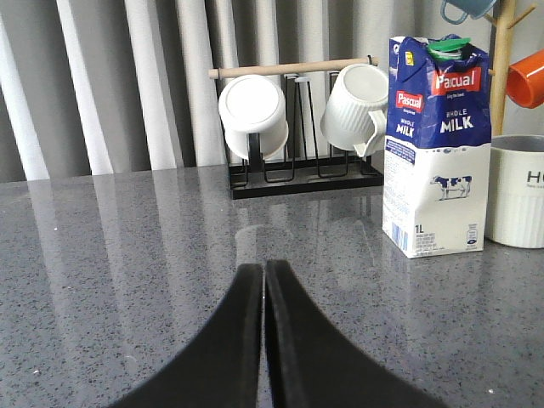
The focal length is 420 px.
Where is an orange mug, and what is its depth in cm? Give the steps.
Position in the image: (525, 74)
Edges: (525, 58), (525, 107)
Span in pixels = 107 - 58 = 49 px
Physical span ≈ 7.6 cm
Distance from the camera = focal length * physical span / span in pixels = 420 * 7.6 / 49 = 65.1 cm
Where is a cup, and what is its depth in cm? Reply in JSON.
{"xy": [514, 223], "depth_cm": 39.0}
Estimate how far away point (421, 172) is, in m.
0.365
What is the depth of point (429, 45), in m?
0.360
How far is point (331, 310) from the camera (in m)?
0.327
